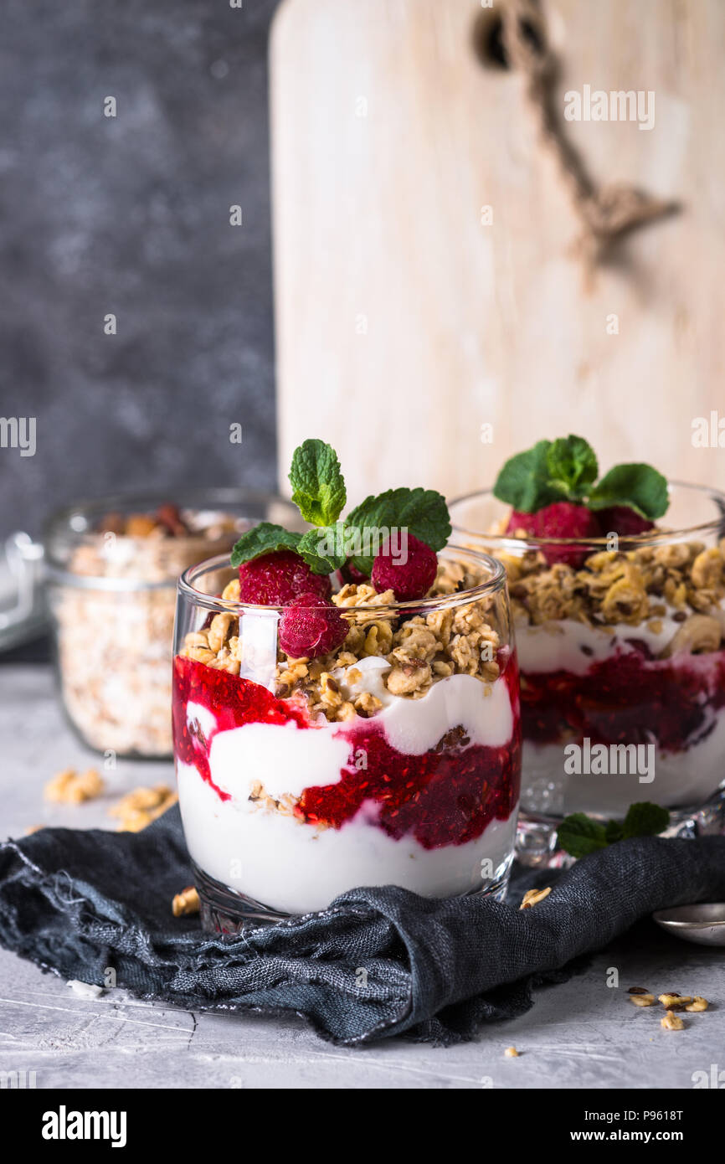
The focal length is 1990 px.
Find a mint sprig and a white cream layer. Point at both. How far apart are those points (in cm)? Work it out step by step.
Mint sprig: pixel (348, 531), depth ≈ 49.3 cm
White cream layer: pixel (324, 852), depth ≈ 47.4 cm
Difference across the image ≈ 7.7 cm
Depth difference = 49.3 - 47.4 = 1.9 cm
Distance = sqrt(difference across the image^2 + depth difference^2) = sqrt(7.7^2 + 1.9^2) = 7.9 cm
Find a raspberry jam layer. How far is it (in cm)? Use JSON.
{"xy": [373, 764], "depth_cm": 46.5}
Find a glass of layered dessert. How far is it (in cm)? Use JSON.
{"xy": [345, 713], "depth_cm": 46.3}
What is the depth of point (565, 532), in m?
0.53
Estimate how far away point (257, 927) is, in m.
0.49
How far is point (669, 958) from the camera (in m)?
0.50
